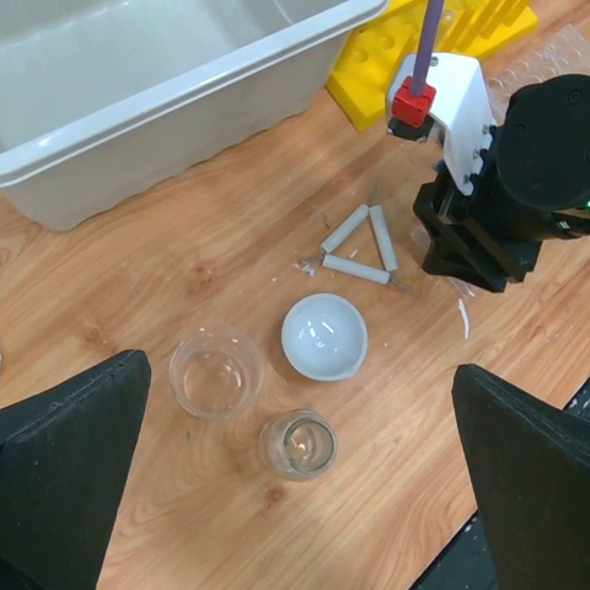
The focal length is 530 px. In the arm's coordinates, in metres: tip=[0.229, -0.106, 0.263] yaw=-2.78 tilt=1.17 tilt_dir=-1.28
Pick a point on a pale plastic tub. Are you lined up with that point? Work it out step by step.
Pale plastic tub: at (71, 97)
Going straight down, the gripper lands at: (246, 422)
Offset right in the picture ≈ -0.153 m
Offset up in the picture ≈ 0.249 m
Picture right, in the arm's axes = (cos(yaw), sin(yaw)) = (cos(-2.78), sin(-2.78)) = (-0.935, -0.354)
Picture up, in the arm's axes = (-sin(yaw), cos(yaw)) = (0.354, -0.935)
Move = offset right * picture right + offset up * picture up = -0.153 * (-0.935, -0.354) + 0.249 * (0.354, -0.935) = (0.231, -0.179) m
Goal = tip + move = (0.229, -0.106) + (0.231, -0.179) = (0.460, -0.285) m
Distance to move = sqrt(0.231^2 + (-0.179)^2) = 0.292 m
Lined up (within 0.02 m)? 0.292 >= 0.02, so no
